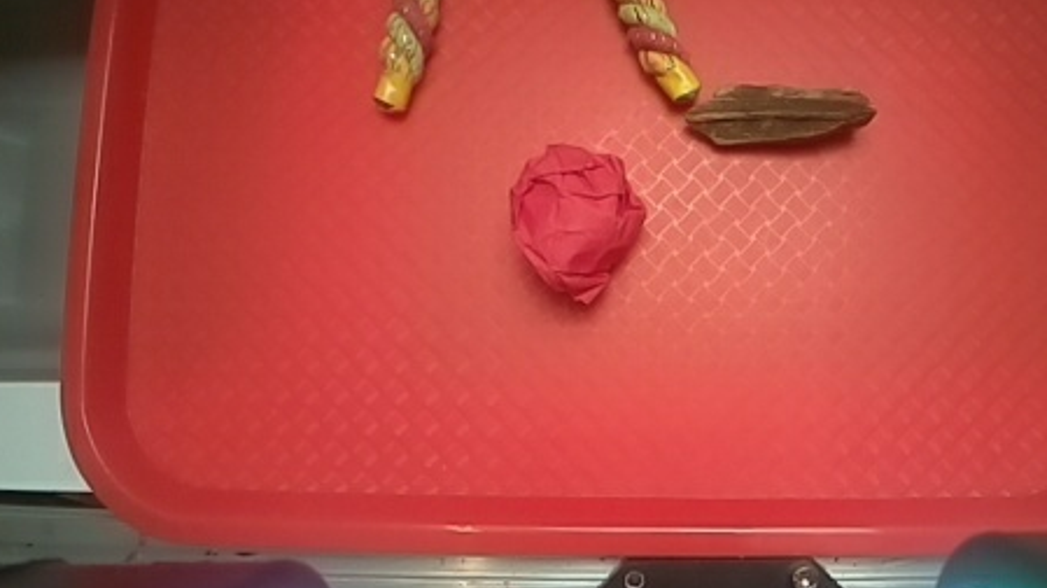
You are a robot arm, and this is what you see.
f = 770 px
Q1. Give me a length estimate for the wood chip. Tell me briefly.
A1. Probably 72 millimeters.

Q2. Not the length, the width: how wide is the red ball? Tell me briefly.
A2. About 47 millimeters.

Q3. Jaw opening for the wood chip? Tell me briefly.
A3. Best guess: 22 millimeters.

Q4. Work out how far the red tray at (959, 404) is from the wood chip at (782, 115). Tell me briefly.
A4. ~129 millimeters

